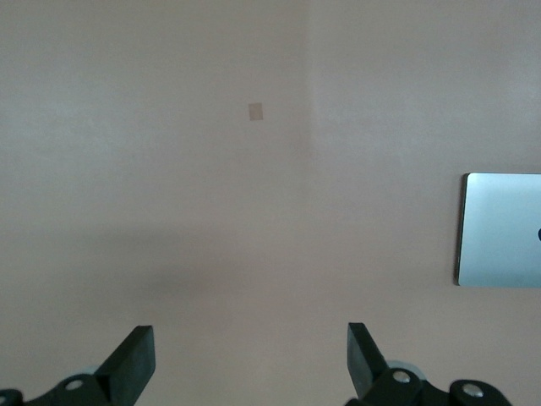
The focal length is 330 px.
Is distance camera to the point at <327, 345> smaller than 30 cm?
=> No.
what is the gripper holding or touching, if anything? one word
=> nothing
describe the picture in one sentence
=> Two black gripper fingers at the bottom edge face a plain beige-grey surface with a small tan square on it and a closed silver laptop partly in view at the right.
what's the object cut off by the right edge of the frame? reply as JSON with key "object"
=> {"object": "laptop"}
